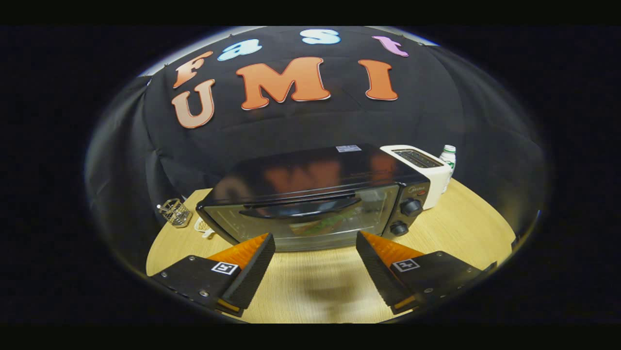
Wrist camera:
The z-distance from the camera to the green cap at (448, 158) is 0.326 m.
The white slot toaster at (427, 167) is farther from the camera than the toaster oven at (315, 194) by 0.097 m.
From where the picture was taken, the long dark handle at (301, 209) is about 0.189 m away.
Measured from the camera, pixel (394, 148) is 0.417 m away.
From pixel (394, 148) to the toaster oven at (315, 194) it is 0.342 m.
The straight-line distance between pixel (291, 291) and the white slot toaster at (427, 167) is 0.413 m.
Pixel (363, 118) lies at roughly 0.609 m from the camera.
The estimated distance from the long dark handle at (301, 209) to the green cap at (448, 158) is 0.431 m.
